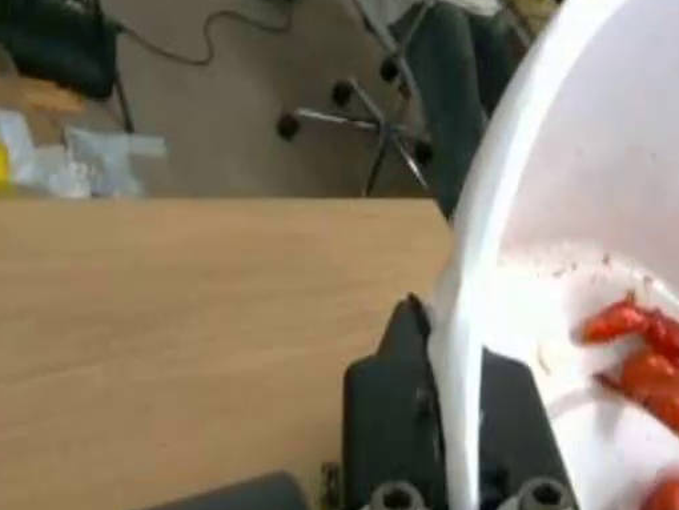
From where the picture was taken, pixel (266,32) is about 276.9 centimetres away.
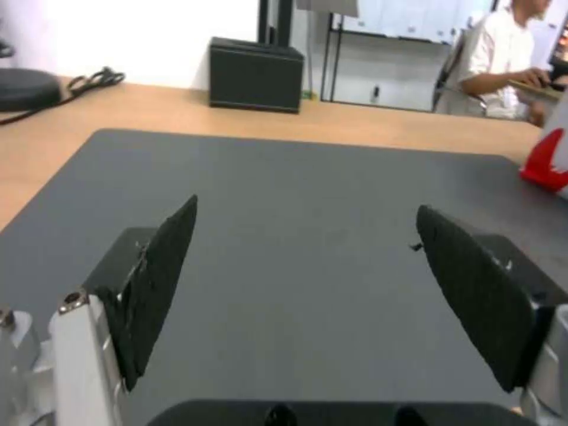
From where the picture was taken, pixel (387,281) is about 29.2 centimetres away.
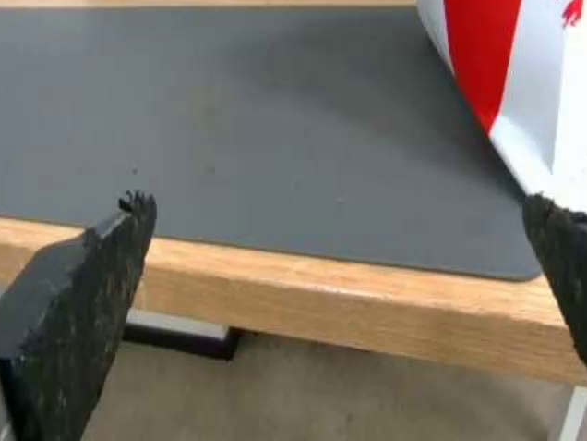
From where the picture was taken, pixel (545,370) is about 20.6 centimetres away.
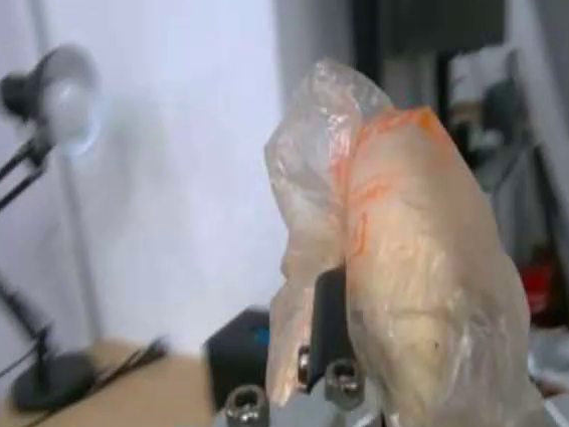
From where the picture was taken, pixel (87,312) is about 112.1 centimetres away.
